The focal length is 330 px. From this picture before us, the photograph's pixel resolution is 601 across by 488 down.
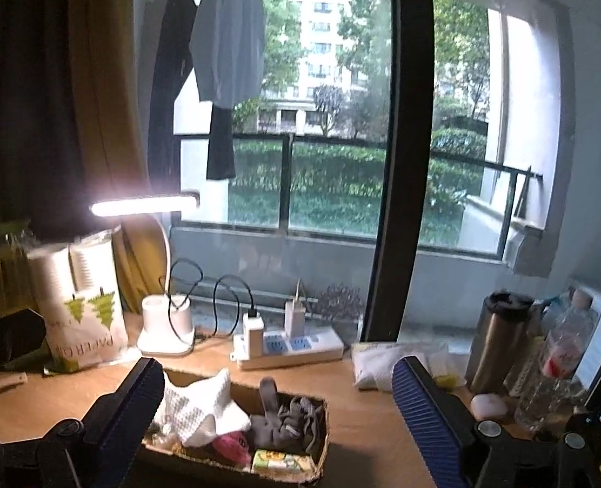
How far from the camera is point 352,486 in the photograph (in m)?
0.32

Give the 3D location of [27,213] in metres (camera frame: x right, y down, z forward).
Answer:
(-0.544, -0.074, 0.502)

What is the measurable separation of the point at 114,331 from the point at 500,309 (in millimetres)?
618

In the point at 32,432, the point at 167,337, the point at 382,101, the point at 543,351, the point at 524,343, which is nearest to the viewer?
the point at 32,432

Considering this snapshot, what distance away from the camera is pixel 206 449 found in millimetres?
305

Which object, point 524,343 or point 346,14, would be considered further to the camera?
point 346,14

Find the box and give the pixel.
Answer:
(280, 485)

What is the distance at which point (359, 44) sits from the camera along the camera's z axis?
0.59 metres

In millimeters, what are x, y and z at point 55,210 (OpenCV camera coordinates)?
(-466, -74, 511)

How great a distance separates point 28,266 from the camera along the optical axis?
0.38 meters

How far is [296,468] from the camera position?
295 millimetres

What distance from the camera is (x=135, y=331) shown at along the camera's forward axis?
0.58 meters

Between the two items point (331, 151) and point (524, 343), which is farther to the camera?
point (331, 151)

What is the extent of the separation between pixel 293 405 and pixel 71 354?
36.9 centimetres

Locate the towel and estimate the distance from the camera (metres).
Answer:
[202,409], 0.312 metres

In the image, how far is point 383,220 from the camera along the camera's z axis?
0.63 meters

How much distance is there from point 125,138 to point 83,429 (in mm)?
538

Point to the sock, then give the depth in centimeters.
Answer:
[288, 420], 34.3 centimeters

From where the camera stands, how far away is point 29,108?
1.441 feet

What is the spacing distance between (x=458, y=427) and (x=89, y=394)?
0.52m
